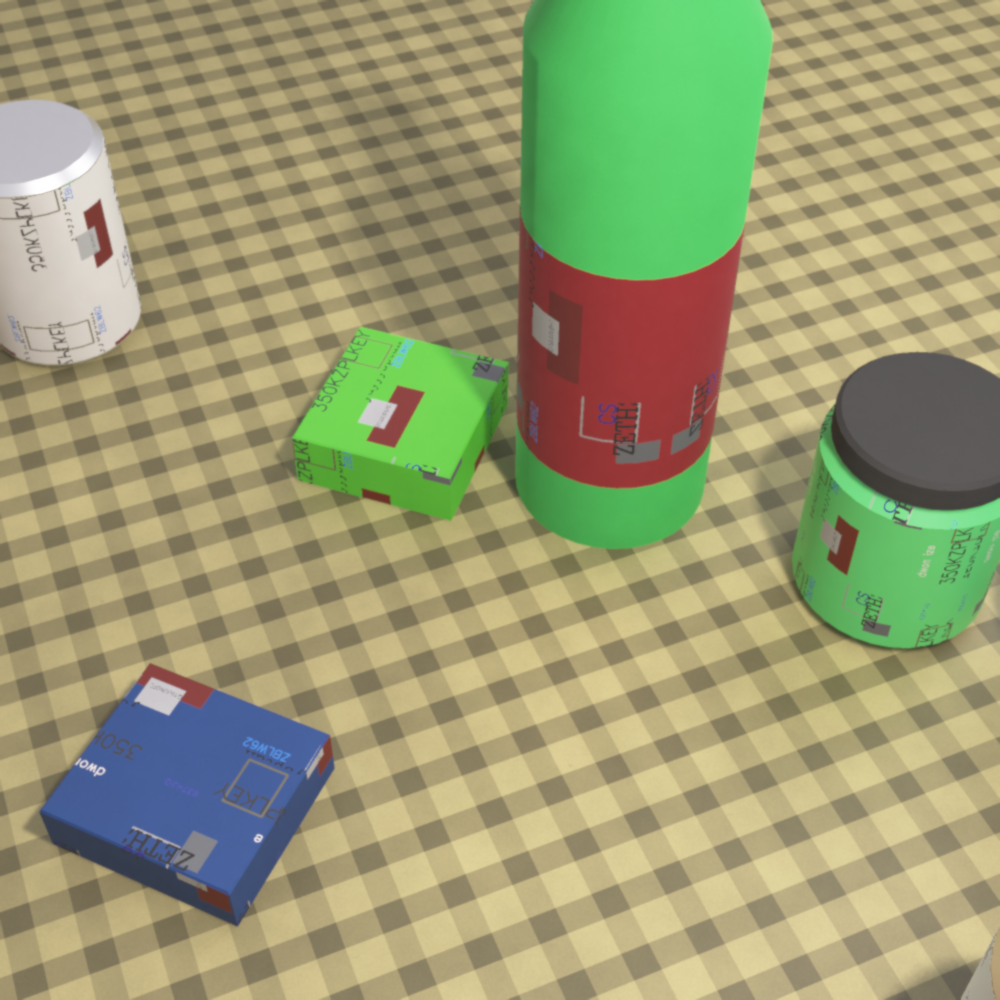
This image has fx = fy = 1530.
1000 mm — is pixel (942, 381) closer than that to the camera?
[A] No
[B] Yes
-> B
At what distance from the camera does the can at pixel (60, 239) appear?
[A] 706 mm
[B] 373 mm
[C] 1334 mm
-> A
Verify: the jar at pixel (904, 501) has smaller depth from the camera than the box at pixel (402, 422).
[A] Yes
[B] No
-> A
